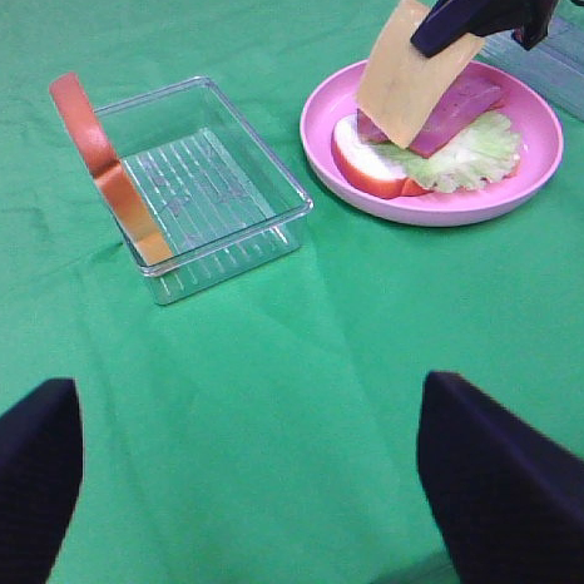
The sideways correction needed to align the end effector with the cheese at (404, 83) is 12.2 cm right.
